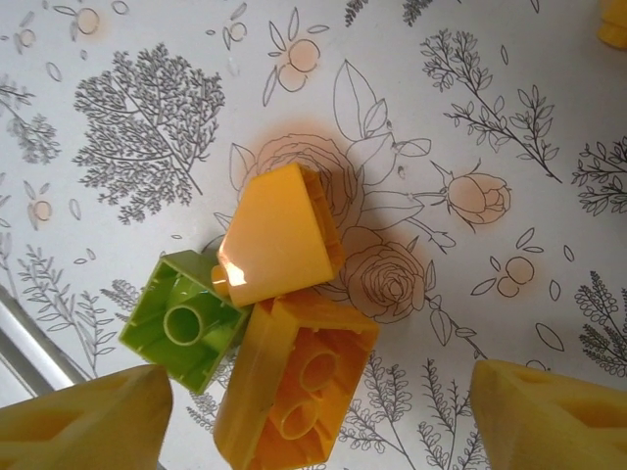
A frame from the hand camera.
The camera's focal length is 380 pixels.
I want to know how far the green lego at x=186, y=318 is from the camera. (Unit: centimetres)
12.1 centimetres.
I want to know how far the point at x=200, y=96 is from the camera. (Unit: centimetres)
13.2 centimetres.
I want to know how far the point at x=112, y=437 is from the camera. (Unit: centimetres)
6.6 centimetres.
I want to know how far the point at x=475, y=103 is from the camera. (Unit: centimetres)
11.8 centimetres.
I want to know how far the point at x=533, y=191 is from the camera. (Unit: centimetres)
11.7 centimetres.
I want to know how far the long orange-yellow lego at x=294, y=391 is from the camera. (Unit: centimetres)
10.8 centimetres.
